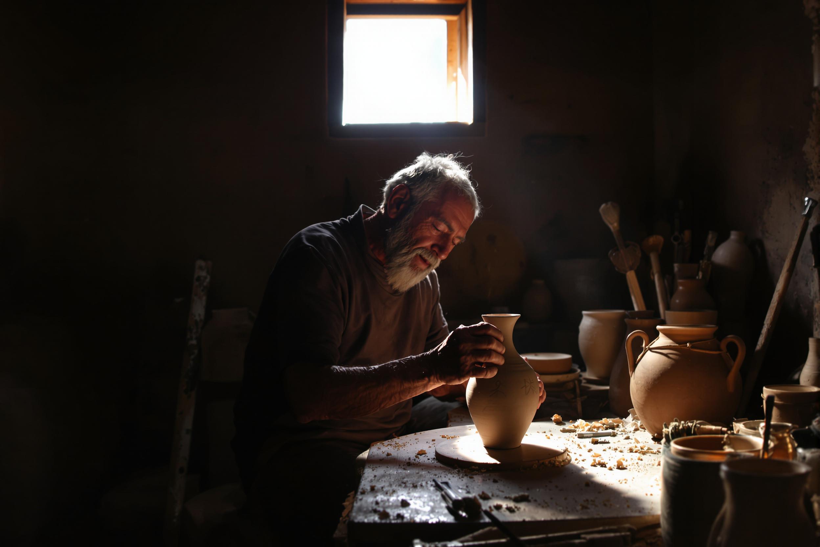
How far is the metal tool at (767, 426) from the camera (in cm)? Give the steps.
Opposite edges: (770, 395), (764, 458)
Actual size across the line of sight ≈ 14.5 cm
Size in the image = √((770 - 764)² + (458 - 395)²) = 63 px
Focal length ≈ 550 px
Depth = focal length · actual size / size in the image = 550 · 14.5 / 63 = 126.6 cm
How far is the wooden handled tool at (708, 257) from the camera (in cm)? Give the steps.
Opposite edges: (712, 230), (702, 279)
Actual size across the line of sight ≈ 31.2 cm
Size in the image = √((712 - 702)² + (279 - 230)²) = 50 px
Depth = focal length · actual size / size in the image = 550 · 31.2 / 50 = 343.2 cm
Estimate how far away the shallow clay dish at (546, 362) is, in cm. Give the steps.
Opposite edges: (521, 356), (571, 356)
Actual size across the line of sight ≈ 28.3 cm
Size in the image = 571 - 521 = 50 px
Depth = focal length · actual size / size in the image = 550 · 28.3 / 50 = 311.3 cm
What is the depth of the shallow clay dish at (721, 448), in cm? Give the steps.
Opposite edges: (670, 449), (761, 447)
Actual size across the line of sight ≈ 22.1 cm
Size in the image = √((761 - 670)² + (449 - 447)²) = 91 px
Depth = focal length · actual size / size in the image = 550 · 22.1 / 91 = 133.6 cm
